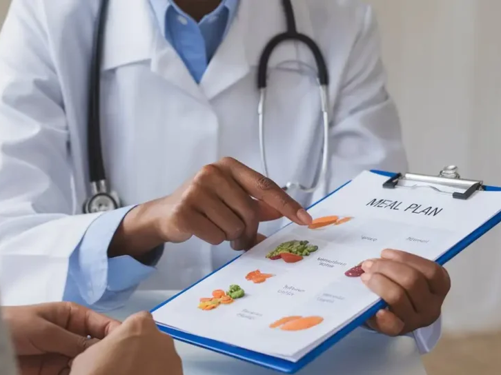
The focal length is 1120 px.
farther from camera (the clipboard @ [363, 318] vs the metal clipboard clip @ [438, 180]): the metal clipboard clip
